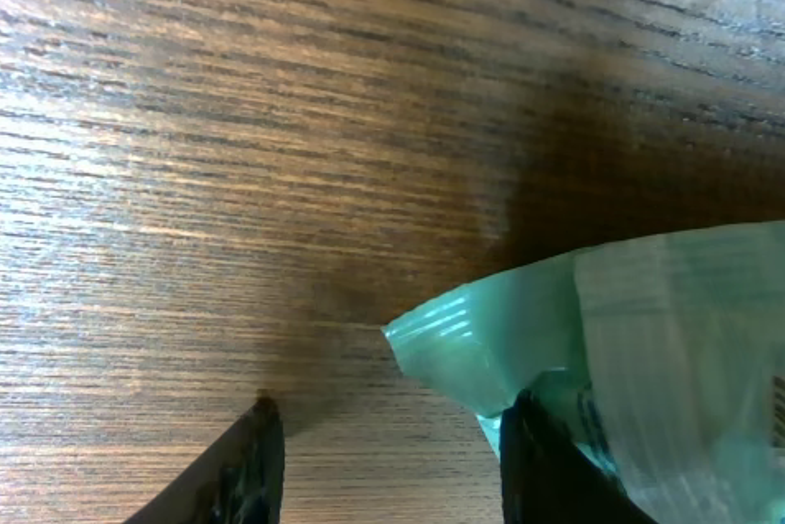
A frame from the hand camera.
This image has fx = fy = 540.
Align with the mint packet: left or right?
Options: right | left
Answer: right
To point directly at the mint packet, which way does the arm need to shift in the wrist camera view, upward or downward?
Options: up | down
Answer: up
Report the depth value at the mint packet.
Options: 280 mm | 119 mm | 182 mm | 78 mm
Answer: 78 mm
